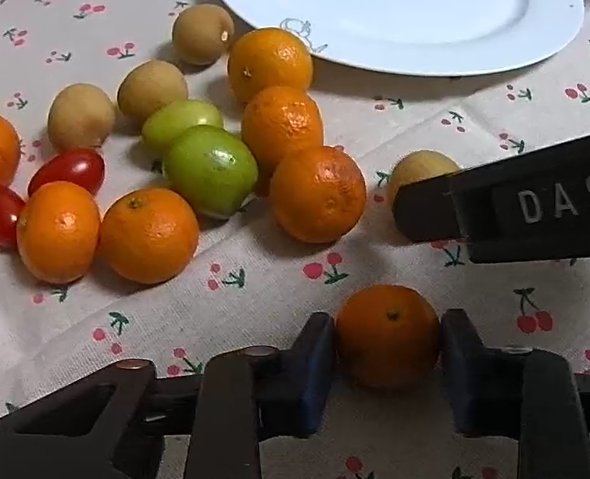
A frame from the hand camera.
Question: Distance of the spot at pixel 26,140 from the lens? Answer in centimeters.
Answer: ~23.1cm

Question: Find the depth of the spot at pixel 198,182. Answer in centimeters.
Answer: ~18.9cm

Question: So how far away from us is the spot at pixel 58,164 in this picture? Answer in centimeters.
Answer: ~20.2cm

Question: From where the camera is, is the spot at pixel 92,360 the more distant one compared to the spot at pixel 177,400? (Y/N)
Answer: Y

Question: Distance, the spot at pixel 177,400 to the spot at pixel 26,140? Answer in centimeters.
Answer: ~17.6cm

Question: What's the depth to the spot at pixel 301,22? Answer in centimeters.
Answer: ~25.9cm

